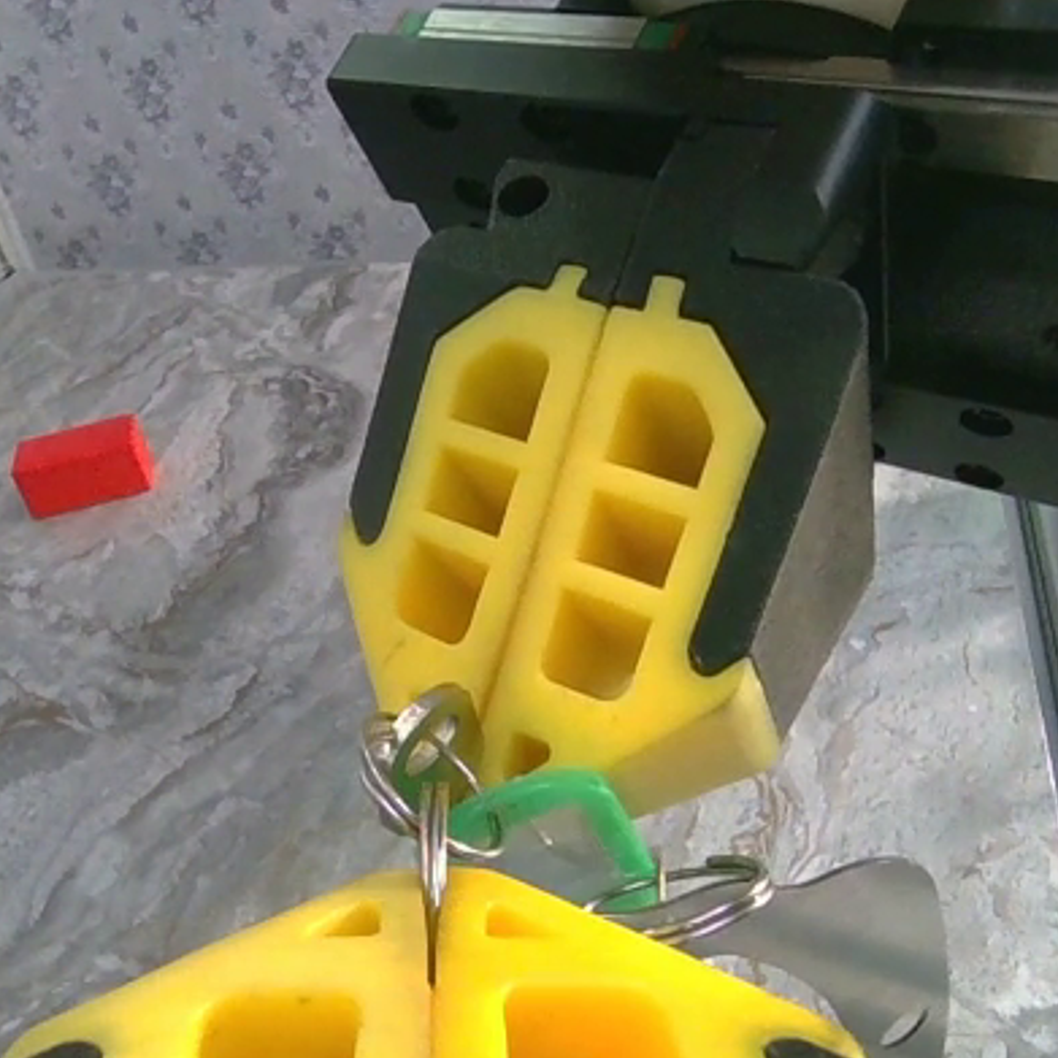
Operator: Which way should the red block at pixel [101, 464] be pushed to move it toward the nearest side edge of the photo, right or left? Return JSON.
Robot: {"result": "left"}
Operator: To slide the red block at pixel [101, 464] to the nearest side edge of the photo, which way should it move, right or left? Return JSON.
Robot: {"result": "left"}
